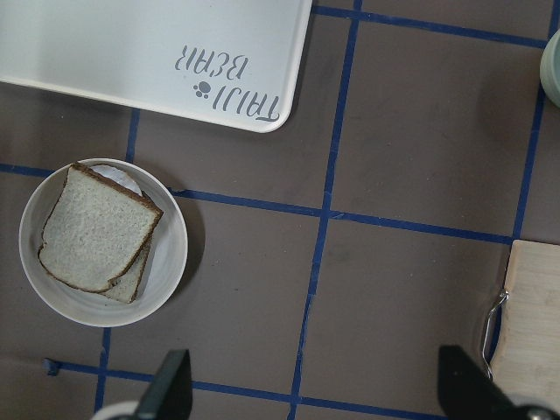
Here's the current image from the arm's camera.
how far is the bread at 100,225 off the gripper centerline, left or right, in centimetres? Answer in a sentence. Seen from the wrist camera, the bread at 100,225 is offset from the fingertips by 21.7 cm left.
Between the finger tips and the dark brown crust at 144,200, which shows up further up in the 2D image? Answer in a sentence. The dark brown crust at 144,200 is further up in the 2D image.
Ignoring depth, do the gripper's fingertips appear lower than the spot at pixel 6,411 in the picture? No.
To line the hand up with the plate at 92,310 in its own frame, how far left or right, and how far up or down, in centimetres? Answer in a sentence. The in-plane displacement from the gripper axis to the plate at 92,310 amounts to 24.3 cm left and 10.0 cm down.
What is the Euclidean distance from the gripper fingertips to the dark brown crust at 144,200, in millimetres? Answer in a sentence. The distance separating the dark brown crust at 144,200 from the fingertips is 346 mm.
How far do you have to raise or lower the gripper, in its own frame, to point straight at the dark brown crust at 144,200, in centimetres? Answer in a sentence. For the arm to point straight at the dark brown crust at 144,200, its up/down shift in gripper coordinates is 3.5 cm up.
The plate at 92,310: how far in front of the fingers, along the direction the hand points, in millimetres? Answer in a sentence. Projected onto the approach axis, the distance from the fingertips to the plate at 92,310 comes to 323 mm.
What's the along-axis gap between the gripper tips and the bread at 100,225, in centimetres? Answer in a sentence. The fingertips would draw even with the bread at 100,225 after a forward move of 29.9 cm.
